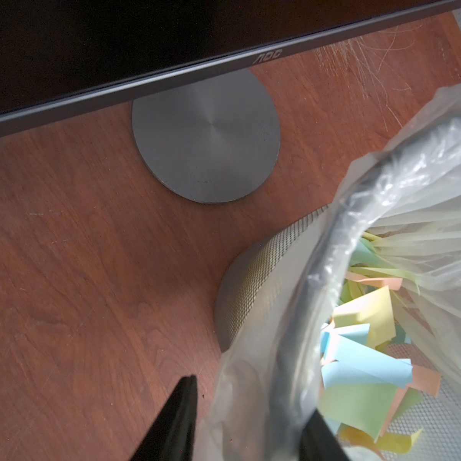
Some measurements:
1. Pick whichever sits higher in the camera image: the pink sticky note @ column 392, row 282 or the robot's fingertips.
The pink sticky note @ column 392, row 282
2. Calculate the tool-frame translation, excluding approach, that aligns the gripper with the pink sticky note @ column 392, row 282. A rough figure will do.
128 mm right, 45 mm down
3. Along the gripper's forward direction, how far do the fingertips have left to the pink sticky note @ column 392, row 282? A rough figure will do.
115 mm
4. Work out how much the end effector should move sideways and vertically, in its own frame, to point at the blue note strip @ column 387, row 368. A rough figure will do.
113 mm right, 90 mm down
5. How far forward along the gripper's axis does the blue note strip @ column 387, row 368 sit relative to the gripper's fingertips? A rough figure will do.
71 mm
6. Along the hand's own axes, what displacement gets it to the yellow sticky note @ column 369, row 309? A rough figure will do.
103 mm right, 57 mm down, 96 mm forward
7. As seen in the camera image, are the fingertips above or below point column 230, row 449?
Above
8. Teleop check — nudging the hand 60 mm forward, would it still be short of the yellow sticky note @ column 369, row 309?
Yes
